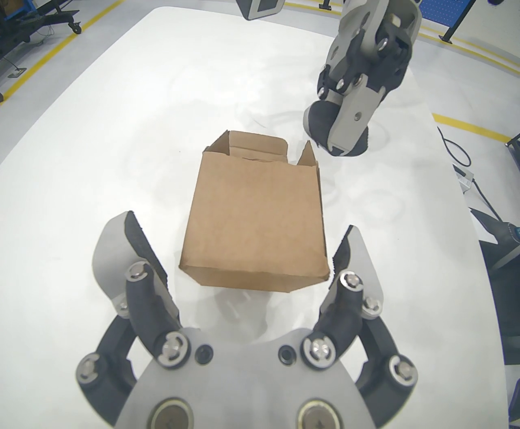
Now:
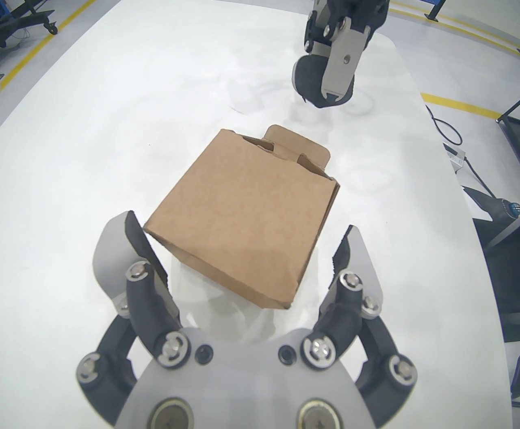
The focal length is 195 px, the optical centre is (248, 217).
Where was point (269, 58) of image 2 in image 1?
[293, 83]
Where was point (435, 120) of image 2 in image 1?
[445, 141]
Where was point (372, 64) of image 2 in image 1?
hidden
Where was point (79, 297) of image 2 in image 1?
hidden
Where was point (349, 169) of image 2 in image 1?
[364, 193]
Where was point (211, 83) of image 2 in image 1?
[239, 104]
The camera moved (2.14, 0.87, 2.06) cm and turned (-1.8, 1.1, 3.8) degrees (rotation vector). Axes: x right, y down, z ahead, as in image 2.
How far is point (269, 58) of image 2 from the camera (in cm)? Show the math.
Match in image 1: (293, 83)
Lens distortion: too large to triangulate
Depth: about 30.1 cm
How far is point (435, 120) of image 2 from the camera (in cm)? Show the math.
Match in image 1: (445, 141)
Lens distortion: too large to triangulate
Depth: about 116.9 cm
